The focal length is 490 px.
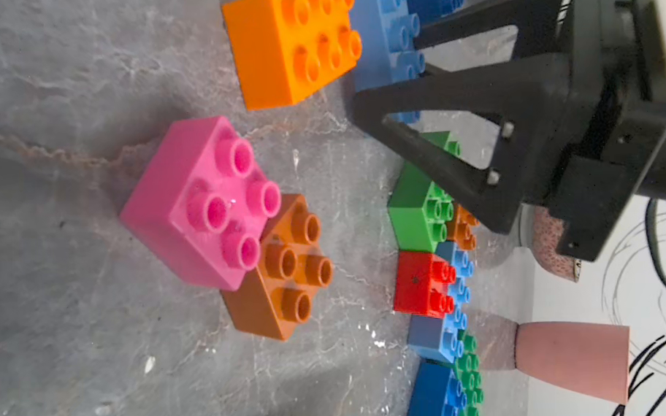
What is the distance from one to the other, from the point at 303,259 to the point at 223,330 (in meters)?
0.03

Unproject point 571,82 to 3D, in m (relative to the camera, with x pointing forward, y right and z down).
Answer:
(0.175, 0.074, -0.038)

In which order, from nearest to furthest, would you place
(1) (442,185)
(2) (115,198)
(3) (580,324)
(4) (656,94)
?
(2) (115,198) < (4) (656,94) < (1) (442,185) < (3) (580,324)

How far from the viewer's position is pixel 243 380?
16.2 centimetres

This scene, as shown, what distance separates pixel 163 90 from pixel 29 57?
38mm

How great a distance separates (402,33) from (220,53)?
0.12 m

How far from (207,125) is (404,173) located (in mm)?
177

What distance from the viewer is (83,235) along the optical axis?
10.6cm

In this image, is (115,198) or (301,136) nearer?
(115,198)

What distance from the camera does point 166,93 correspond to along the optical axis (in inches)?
5.06

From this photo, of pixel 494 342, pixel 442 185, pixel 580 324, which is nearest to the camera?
pixel 442 185

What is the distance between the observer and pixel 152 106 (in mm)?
124

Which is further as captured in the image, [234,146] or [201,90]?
[201,90]

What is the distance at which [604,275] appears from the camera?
75.3cm

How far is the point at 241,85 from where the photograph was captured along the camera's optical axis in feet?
0.52

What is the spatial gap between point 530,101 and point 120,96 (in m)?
0.13

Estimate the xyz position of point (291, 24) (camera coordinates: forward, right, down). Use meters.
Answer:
(0.147, -0.013, -0.051)

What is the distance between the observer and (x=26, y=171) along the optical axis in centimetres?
9.4

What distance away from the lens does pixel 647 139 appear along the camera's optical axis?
0.17m

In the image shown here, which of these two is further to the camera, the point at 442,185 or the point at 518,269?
the point at 518,269

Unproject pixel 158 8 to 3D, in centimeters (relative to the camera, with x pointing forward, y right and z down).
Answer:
(12.5, -4.7, -5.0)

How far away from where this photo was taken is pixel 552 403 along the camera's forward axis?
0.76 meters

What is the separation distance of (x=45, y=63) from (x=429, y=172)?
0.531 feet
